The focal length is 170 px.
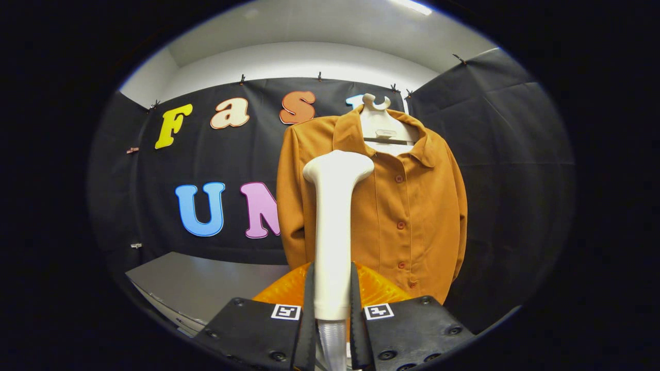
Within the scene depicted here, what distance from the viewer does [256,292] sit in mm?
261

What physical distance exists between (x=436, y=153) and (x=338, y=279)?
374mm

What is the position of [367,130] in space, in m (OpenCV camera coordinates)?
(0.072, -0.150, 0.330)

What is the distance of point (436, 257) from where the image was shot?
0.995 ft

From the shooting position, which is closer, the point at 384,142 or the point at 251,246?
the point at 384,142

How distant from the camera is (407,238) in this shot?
0.967 feet

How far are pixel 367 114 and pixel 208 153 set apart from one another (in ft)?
2.608

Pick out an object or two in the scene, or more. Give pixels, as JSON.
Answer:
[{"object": "steamer", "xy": [332, 232]}, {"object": "hanger", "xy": [379, 121]}]

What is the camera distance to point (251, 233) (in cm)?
74.8

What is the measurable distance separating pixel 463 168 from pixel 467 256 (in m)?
0.499

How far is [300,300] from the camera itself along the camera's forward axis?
78mm

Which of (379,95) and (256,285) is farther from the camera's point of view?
(379,95)

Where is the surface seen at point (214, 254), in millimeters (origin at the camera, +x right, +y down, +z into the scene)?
(-627, 378, 669)

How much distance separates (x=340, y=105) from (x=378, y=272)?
101.2 cm

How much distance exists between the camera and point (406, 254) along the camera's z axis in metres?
0.291

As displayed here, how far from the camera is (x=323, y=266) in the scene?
0.116m

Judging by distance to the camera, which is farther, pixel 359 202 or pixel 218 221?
pixel 218 221

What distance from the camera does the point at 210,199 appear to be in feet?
2.223
